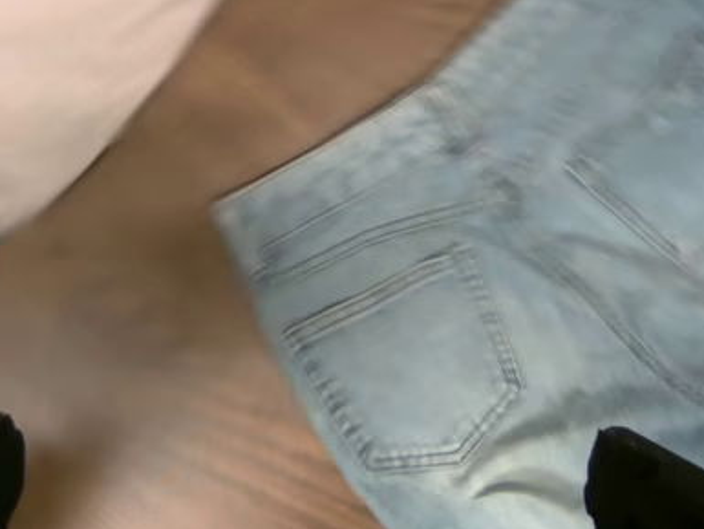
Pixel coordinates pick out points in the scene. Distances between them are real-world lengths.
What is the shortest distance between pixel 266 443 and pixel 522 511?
0.184 metres

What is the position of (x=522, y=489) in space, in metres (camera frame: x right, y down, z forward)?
(0.116, 0.154, 0.423)

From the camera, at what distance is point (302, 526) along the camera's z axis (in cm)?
40.5

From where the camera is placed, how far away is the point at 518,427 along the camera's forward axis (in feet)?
1.369

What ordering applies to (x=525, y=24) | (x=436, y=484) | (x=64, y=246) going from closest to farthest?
(x=64, y=246) → (x=525, y=24) → (x=436, y=484)

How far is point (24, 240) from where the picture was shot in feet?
1.185

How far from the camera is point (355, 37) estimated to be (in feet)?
1.231

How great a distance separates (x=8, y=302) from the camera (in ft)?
1.194

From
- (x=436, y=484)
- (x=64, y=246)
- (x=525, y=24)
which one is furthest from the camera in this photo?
(x=436, y=484)

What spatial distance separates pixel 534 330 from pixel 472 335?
1.69 inches

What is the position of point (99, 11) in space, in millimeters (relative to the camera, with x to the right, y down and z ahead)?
(-146, -146, 327)

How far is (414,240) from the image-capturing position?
39.4cm

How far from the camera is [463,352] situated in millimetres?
406

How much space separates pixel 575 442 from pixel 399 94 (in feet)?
0.869

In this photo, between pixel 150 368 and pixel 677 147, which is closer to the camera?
pixel 150 368

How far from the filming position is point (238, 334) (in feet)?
1.265

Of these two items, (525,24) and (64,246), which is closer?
(64,246)

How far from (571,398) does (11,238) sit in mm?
384

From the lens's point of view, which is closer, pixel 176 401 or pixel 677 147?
pixel 176 401

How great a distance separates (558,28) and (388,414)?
0.913 ft

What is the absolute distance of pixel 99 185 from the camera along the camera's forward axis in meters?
0.364

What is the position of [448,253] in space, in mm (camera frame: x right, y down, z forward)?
(63, -8, 398)

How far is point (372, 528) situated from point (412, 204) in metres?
0.221
